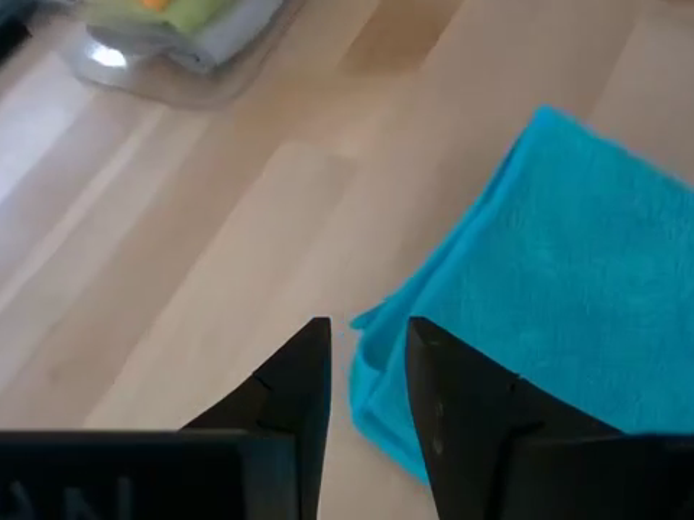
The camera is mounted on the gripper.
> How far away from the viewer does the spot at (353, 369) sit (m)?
0.188 m
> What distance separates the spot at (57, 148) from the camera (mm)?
285 mm
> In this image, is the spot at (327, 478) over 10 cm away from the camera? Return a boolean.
true
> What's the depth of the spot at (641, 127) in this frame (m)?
0.228 m
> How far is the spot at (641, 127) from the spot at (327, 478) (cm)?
21.4 cm
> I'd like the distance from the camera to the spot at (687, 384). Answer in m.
0.170 m
